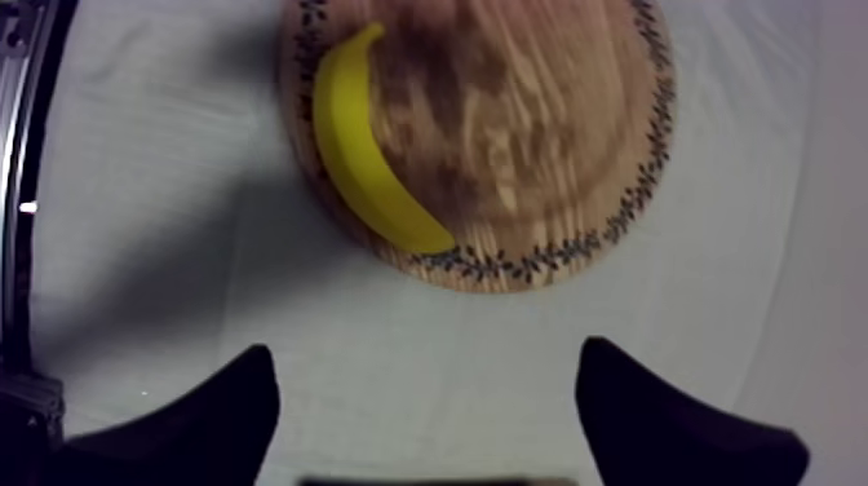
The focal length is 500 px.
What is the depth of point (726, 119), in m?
0.397
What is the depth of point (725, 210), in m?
0.417
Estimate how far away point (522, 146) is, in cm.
33.8
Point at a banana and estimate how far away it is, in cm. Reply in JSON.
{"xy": [363, 157], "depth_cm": 26.7}
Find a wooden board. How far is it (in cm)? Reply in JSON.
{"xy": [543, 131], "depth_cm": 34.1}
